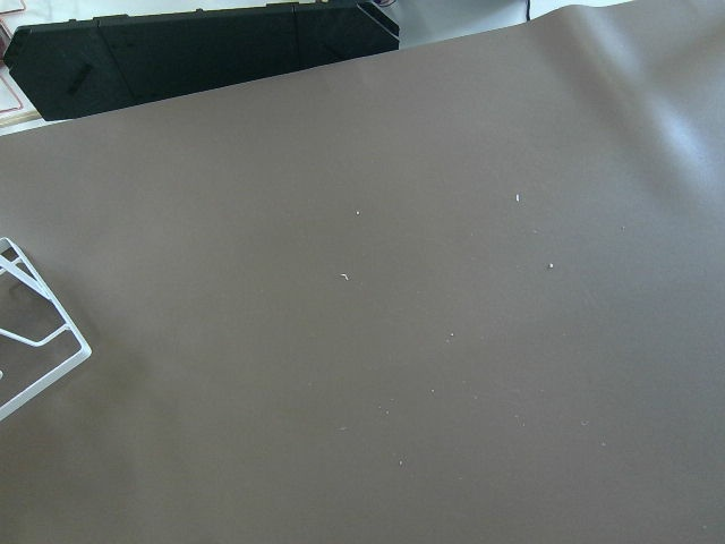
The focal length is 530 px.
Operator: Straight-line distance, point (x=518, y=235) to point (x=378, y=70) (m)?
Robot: 0.225 m
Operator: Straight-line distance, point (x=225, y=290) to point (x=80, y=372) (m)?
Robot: 0.126 m
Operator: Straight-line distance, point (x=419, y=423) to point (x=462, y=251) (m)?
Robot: 0.153 m
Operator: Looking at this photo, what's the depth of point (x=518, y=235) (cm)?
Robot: 46.8 cm
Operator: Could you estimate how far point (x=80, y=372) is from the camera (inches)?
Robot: 16.1 in
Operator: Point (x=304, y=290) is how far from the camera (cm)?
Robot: 44.1 cm
